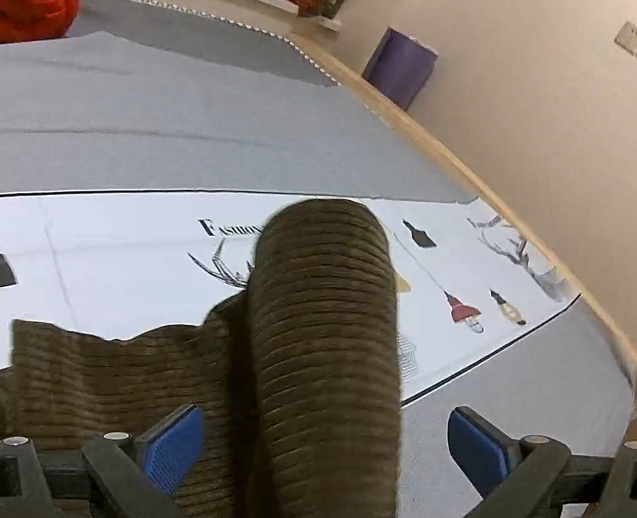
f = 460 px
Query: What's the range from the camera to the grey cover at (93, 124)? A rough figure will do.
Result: Approx. 21 inches.
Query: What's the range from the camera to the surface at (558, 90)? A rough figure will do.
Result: Approx. 49 inches.
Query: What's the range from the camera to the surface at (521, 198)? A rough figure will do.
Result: Approx. 54 inches.
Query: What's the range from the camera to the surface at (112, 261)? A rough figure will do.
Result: Approx. 15 inches.
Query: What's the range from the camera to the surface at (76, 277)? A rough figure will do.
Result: Approx. 13 inches.
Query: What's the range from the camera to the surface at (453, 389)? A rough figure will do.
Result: Approx. 18 inches.
